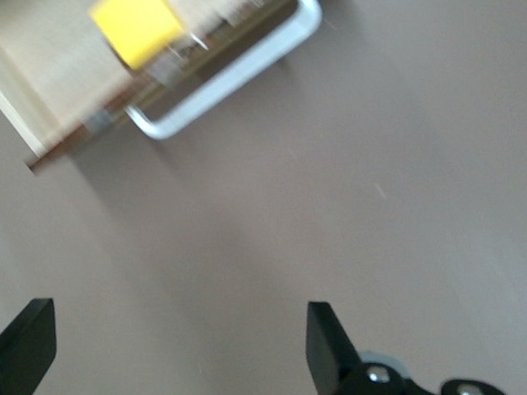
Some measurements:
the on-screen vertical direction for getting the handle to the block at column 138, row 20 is up
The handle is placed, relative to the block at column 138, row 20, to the right in this shot.
